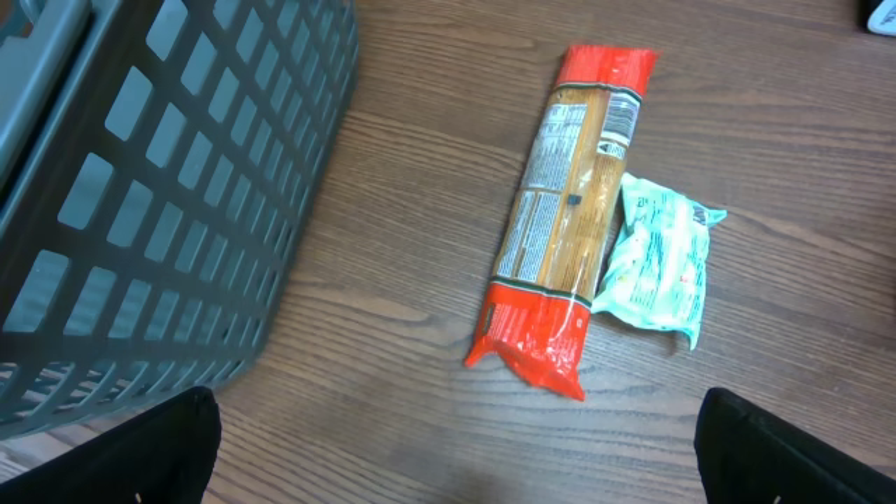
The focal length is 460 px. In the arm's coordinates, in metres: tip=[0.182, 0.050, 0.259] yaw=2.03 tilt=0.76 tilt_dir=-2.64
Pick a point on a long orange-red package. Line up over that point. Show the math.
Long orange-red package: at (536, 307)
Spot straight below the gripper: (462, 398)
Offset right in the image ≈ 0.055 m
Offset up in the image ≈ 0.064 m
Image right, in the arm's axes = (cos(yaw), sin(yaw)) = (cos(2.03), sin(2.03)) = (-0.443, 0.896)
Image up, in the arm's axes = (-sin(yaw), cos(yaw)) = (-0.896, -0.443)
Move = offset right × image right + offset up × image up = 0.055 × (-0.443, 0.896) + 0.064 × (-0.896, -0.443) = (-0.082, 0.021) m
New position = tip + move = (0.182, 0.050) + (-0.082, 0.021) = (0.100, 0.071) m
Distance to move = √((-0.082)² + 0.021²) = 0.085 m
Already lined up (within 0.02 m)? 0.085 ≥ 0.02, so no
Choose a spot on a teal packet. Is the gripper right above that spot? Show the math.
Teal packet: at (651, 293)
Spot straight below the gripper: (462, 398)
Offset right in the image ≈ 0.140 m
Offset up in the image ≈ 0.076 m
Image right, in the arm's axes = (cos(yaw), sin(yaw)) = (cos(2.03), sin(2.03)) = (-0.443, 0.896)
Image up, in the arm's axes = (-sin(yaw), cos(yaw)) = (-0.896, -0.443)
Move = offset right × image right + offset up × image up = 0.140 × (-0.443, 0.896) + 0.076 × (-0.896, -0.443) = (-0.130, 0.092) m
New position = tip + move = (0.182, 0.050) + (-0.130, 0.092) = (0.052, 0.142) m
Distance to move = √((-0.130)² + 0.092²) = 0.159 m
Lined up (within 0.02 m)? 0.159 ≥ 0.02, so no
